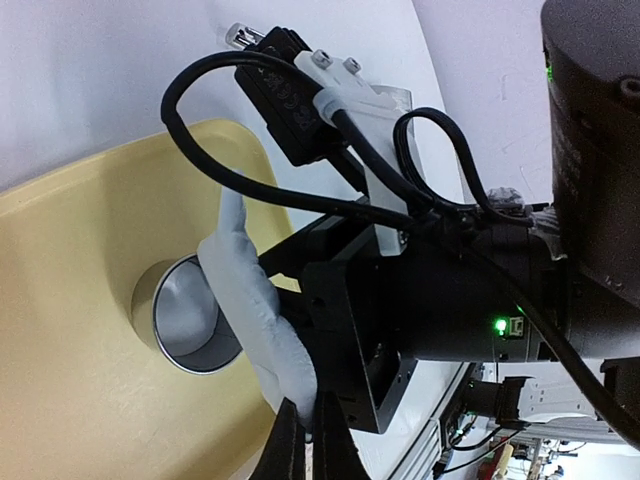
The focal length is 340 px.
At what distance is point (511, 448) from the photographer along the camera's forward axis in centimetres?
66.1

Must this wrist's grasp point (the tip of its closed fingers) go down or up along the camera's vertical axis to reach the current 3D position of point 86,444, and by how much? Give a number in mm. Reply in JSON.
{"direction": "down", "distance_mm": 61}

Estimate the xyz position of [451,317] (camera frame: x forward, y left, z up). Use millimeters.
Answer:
(96, -43, -26)

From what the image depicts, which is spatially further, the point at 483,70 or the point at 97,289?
the point at 483,70

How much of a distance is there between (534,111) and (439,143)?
18.7 centimetres

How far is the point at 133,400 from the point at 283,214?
0.503 feet

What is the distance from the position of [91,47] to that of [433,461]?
2.060 ft

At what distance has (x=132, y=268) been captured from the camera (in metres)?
0.165

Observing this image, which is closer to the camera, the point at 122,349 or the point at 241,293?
the point at 241,293

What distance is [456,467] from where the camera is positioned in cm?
50.7

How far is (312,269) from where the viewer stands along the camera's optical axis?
0.293 feet

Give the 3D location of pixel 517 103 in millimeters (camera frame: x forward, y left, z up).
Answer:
(474, -347, 220)

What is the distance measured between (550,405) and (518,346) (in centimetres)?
39.8

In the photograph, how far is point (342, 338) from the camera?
0.298ft

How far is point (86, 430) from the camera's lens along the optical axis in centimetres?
13.2

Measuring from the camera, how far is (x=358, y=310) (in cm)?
9.1

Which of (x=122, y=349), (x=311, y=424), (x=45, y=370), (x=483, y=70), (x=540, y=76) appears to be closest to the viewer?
(x=311, y=424)

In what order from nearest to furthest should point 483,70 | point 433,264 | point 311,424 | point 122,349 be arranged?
point 311,424 → point 433,264 → point 122,349 → point 483,70

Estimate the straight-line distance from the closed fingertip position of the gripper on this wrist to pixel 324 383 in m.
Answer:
0.009

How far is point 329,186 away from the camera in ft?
0.956

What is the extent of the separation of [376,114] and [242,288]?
0.235 ft

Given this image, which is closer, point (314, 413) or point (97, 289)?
point (314, 413)

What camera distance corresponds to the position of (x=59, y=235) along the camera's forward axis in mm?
136

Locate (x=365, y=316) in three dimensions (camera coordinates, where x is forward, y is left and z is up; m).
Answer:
(0.094, -0.015, -0.023)

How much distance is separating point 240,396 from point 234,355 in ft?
0.183

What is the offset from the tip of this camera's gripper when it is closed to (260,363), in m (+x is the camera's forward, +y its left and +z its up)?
(0.008, 0.017, 0.011)

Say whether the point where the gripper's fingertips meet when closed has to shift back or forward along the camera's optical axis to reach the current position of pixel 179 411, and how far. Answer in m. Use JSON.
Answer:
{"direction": "forward", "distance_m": 0.081}
